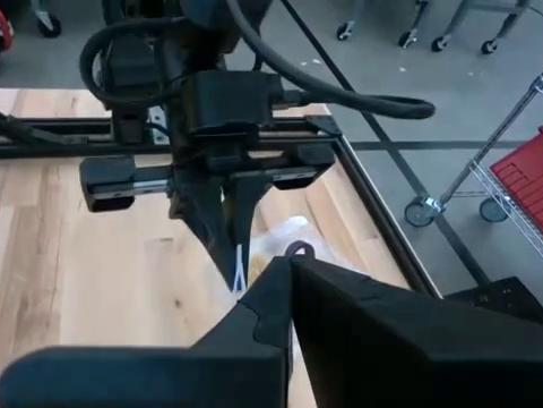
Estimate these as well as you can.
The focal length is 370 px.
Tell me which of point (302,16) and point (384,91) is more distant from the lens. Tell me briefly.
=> The farther one is point (302,16).
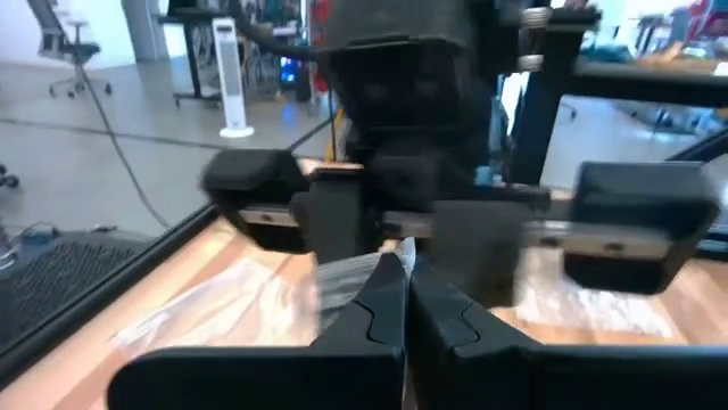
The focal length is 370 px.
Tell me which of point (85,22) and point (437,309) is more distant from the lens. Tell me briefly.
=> The farther one is point (85,22).
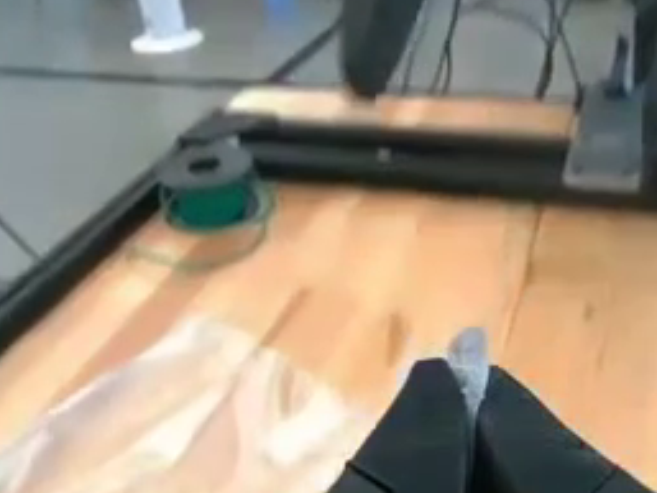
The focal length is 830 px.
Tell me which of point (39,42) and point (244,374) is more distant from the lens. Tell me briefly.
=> The farther one is point (39,42).
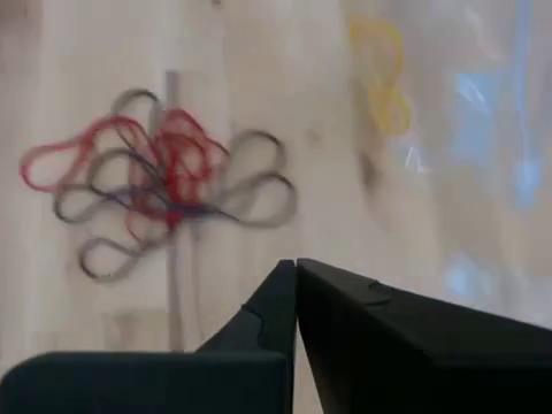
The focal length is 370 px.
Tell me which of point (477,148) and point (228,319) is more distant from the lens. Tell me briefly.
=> The farther one is point (477,148).
